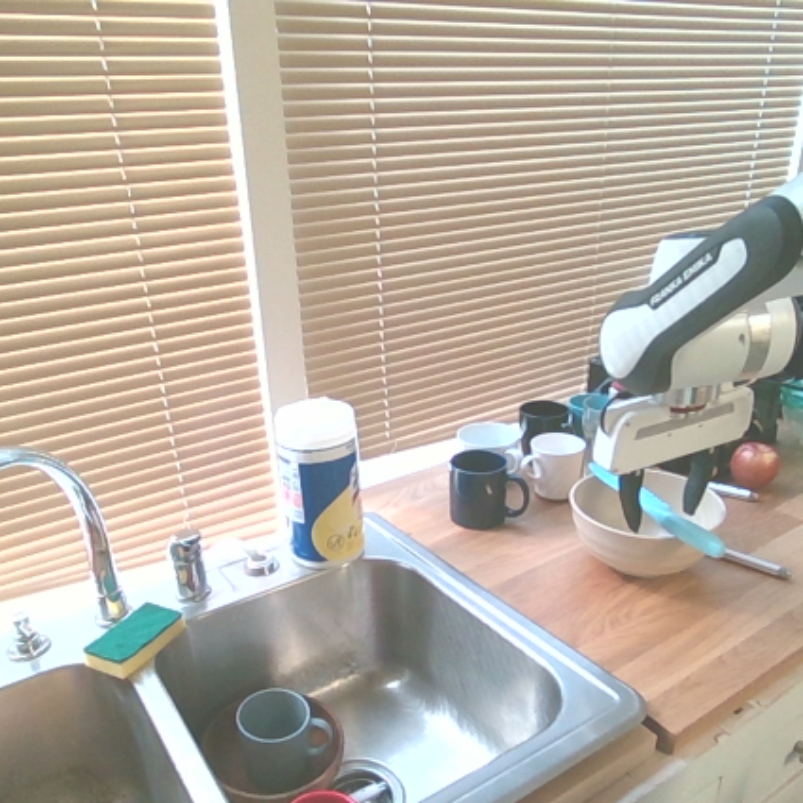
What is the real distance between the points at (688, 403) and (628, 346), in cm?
17.2
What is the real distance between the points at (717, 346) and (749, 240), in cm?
15.6
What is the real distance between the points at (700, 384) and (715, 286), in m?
0.15
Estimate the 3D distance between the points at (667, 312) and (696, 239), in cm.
16.0
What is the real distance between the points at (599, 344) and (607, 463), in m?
0.17
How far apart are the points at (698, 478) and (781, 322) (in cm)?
27.4
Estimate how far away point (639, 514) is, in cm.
88.8
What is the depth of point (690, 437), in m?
0.85
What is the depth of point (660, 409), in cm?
82.0
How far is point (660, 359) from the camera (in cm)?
65.5
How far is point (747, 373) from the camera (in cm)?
69.3
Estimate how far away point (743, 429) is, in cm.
87.9
